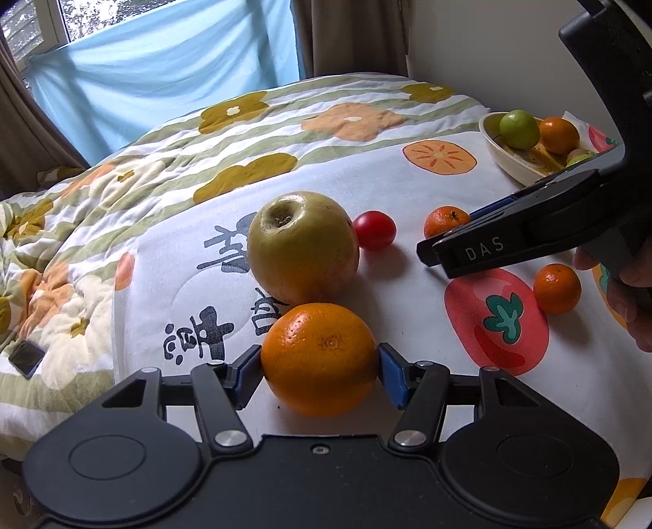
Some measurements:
the big orange seen at (318, 355) how wide
A: 6.6 inches B: 2.0 inches C: 3.7 inches
B
Distance of the big orange seen at (318, 355) from the lens?
A: 4.9 inches B: 2.4 inches C: 10.2 inches
A
Determine the distance from the bowl seen at (526, 166) to the big orange seen at (318, 355).
A: 10.3 inches B: 18.1 inches
A
